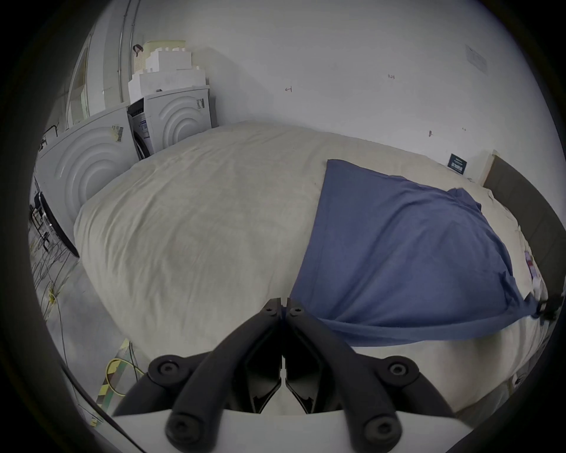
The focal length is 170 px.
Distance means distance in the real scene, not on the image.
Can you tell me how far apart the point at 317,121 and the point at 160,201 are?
1.037 metres

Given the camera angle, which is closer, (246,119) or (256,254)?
(256,254)

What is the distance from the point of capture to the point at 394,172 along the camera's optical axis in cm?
45.7

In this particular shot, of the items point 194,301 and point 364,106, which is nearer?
point 194,301

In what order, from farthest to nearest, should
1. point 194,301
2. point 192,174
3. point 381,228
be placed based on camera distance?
point 192,174 > point 381,228 > point 194,301

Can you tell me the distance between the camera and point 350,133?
0.925 meters

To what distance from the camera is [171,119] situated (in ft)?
2.372

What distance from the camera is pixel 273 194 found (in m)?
0.330

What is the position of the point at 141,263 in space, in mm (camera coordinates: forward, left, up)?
(201, 228, -59)

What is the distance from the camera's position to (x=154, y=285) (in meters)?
0.179

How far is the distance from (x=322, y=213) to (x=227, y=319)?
21.8 cm

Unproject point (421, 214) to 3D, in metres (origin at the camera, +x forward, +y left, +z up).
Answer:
(0.279, -0.295, 0.027)

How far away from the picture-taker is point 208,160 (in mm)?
473

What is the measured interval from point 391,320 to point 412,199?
28.9 centimetres

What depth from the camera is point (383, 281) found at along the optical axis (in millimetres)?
187

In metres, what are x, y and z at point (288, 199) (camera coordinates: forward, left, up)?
(0.321, -0.010, 0.054)

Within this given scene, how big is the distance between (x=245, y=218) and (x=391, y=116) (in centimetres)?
110.2

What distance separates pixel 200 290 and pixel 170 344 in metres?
0.082

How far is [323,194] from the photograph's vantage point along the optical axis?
325 millimetres

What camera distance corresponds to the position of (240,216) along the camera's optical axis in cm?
28.4

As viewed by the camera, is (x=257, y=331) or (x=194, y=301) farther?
(x=194, y=301)

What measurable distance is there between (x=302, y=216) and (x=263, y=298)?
0.513 feet

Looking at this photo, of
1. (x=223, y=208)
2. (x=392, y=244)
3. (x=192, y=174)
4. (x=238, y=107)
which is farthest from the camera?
(x=238, y=107)
